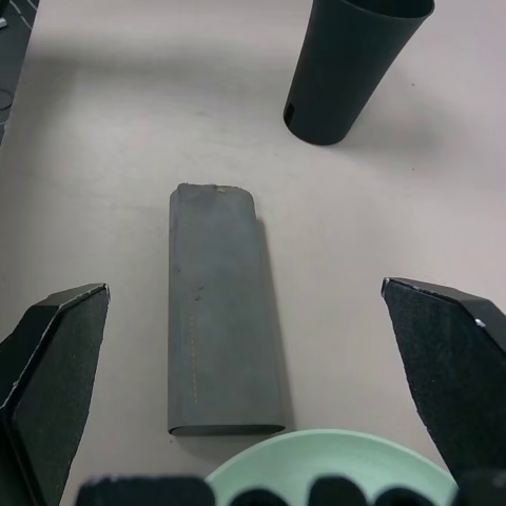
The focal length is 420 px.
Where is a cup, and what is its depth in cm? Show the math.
Position in the image: (345, 65)
Edges: (307, 27), (381, 80)
Size in pixels = sqrt((381 - 307)**2 + (80 - 27)**2) = 91 px
True size ~ 6.4 cm
Distance from the camera = focal length * true size / size in pixels = 420 * 6.4 / 91 = 29.5 cm
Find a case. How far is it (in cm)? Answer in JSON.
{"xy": [220, 307], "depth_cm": 22.1}
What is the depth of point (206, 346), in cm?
20.7
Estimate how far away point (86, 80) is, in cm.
32.4
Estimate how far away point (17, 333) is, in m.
0.071
